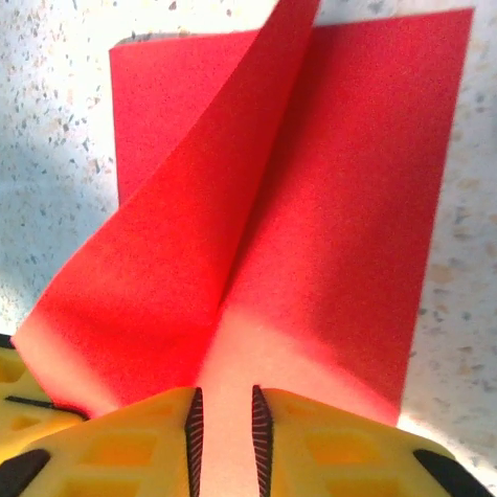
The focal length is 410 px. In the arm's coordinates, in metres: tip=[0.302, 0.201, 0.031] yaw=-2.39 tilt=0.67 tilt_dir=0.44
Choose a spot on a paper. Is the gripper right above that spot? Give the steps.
Paper: pixel (305, 209)
Spot straight below the gripper: (279, 365)
Gap right in the picture ≈ 0.006 m
Gap up in the picture ≈ 0.042 m
Picture right, in the arm's axes = (cos(yaw), sin(yaw)) = (cos(-2.39), sin(-2.39)) = (-0.731, -0.683)
Picture up, in the arm's axes = (-sin(yaw), cos(yaw)) = (0.683, -0.731)
Move = gap right × picture right + gap up × picture up = 0.006 × (-0.731, -0.683) + 0.042 × (0.683, -0.731) = (0.024, -0.035) m
New position = tip + move = (0.302, 0.201) + (0.024, -0.035) = (0.326, 0.166) m
Length of the move = √(0.024² + (-0.035)²) = 0.042 m
Lined up (within 0.02 m)? 0.042 ≥ 0.02, so no
